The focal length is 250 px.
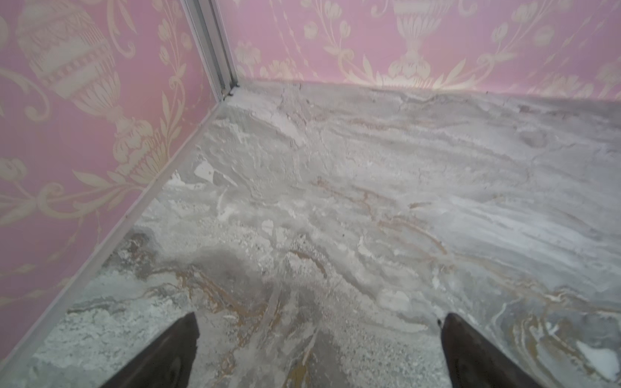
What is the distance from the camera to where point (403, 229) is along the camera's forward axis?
0.228 metres

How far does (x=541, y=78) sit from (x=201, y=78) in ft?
1.753

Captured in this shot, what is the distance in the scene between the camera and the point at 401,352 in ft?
0.561

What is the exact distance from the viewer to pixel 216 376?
17.2cm

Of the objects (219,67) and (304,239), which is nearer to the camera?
(304,239)

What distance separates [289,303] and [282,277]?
2.1cm

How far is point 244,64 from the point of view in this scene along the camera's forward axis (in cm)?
45.7

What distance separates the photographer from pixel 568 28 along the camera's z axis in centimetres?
30.8

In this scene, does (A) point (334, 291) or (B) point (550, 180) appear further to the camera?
(B) point (550, 180)

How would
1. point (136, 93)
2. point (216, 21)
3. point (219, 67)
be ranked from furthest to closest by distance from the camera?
point (219, 67) > point (216, 21) > point (136, 93)

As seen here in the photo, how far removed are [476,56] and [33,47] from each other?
0.507 meters

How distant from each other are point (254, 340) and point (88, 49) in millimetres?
309

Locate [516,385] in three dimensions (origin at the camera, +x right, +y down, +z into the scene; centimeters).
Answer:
(5.1, 4.4, 6.2)

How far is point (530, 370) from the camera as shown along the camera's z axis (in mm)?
159

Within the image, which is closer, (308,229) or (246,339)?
(246,339)

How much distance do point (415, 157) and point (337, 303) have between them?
178 millimetres

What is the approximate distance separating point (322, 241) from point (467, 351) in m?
0.154

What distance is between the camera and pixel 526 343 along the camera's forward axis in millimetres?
168

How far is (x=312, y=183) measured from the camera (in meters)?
0.271

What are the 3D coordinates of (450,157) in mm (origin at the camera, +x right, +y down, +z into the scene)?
(160, -39, 280)

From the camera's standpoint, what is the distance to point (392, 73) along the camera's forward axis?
1.324 feet

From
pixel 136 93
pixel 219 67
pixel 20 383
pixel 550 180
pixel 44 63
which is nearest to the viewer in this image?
pixel 20 383

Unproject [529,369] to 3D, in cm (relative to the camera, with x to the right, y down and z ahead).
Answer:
(14.0, 10.4, 15.9)
